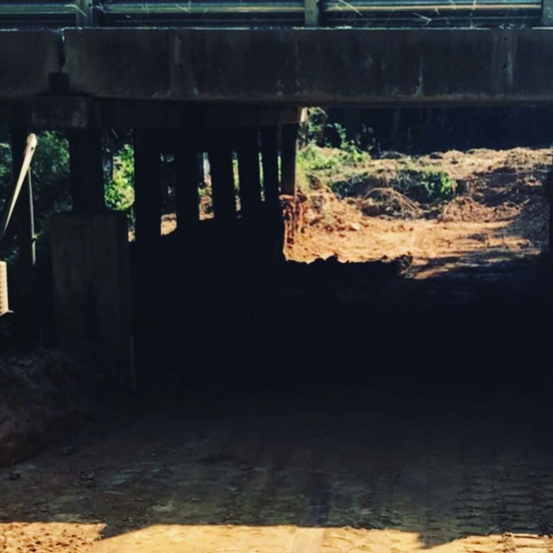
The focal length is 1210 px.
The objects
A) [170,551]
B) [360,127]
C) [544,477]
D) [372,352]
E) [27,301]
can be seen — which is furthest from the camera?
[360,127]

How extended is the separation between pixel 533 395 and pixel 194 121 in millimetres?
7076

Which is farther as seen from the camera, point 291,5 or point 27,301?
point 27,301

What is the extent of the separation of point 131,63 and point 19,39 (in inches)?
48.6

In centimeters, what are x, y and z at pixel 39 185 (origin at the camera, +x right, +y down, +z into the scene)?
(-510, -196, 2640)

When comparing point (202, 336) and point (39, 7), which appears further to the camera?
point (202, 336)

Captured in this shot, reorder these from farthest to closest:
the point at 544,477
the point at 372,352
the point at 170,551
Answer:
1. the point at 372,352
2. the point at 544,477
3. the point at 170,551

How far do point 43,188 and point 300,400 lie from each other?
13.7 m

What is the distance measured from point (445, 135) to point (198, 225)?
21.1m

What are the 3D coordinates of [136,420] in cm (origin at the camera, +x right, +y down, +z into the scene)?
(-151, 157, 1322)

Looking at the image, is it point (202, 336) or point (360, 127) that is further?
point (360, 127)

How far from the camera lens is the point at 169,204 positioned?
29609mm

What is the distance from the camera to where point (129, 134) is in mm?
30630

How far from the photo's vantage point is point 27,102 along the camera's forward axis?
13.7 m

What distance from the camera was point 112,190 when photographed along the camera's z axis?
26858 millimetres

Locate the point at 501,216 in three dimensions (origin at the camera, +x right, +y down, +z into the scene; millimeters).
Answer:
(5866, -1556, 31445)

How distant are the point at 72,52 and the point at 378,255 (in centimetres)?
1519

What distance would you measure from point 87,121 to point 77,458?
3.73m

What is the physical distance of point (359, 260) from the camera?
26.6 metres

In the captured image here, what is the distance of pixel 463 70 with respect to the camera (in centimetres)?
1262

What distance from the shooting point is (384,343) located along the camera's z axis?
17189mm

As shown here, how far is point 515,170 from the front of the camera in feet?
111

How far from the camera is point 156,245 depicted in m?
18.6
